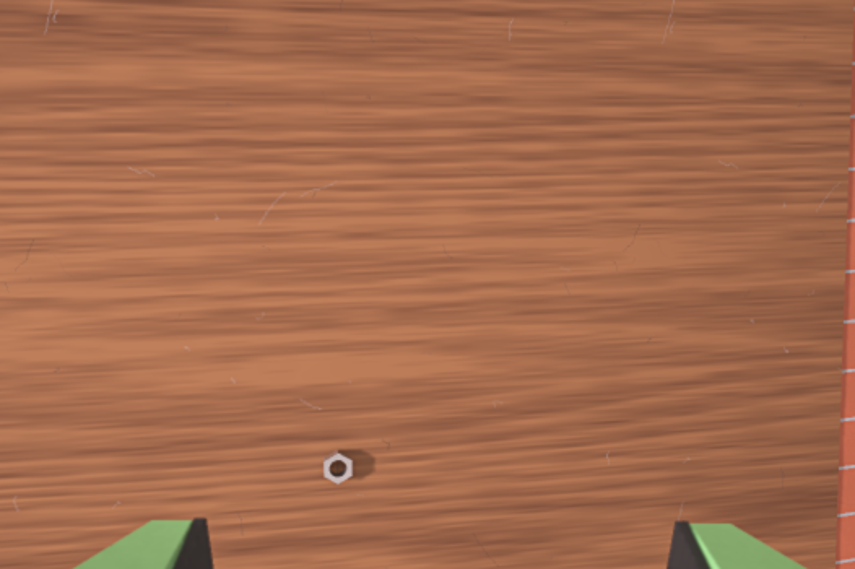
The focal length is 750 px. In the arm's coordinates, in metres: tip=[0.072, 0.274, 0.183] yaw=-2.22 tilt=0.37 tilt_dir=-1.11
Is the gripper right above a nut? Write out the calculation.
Nut: pixel (337, 475)
Going straight down, the gripper lands at: (341, 354)
Error right in the picture ≈ -0.002 m
Error up in the picture ≈ -0.043 m
Picture right, in the arm's axes = (cos(yaw), sin(yaw)) = (cos(-2.22), sin(-2.22)) = (-0.605, -0.797)
Picture up, in the arm's axes = (-sin(yaw), cos(yaw)) = (0.797, -0.605)
Move = error right * picture right + error up * picture up = -0.002 * (-0.605, -0.797) + (-0.043) * (0.797, -0.605) = (-0.033, 0.028) m
Goal = tip + move = (0.072, 0.274) + (-0.033, 0.028) = (0.039, 0.302) m
Distance to move = sqrt((-0.033)^2 + 0.028^2) = 0.043 m
Lined up (within 0.02 m)? 0.043 >= 0.02, so no
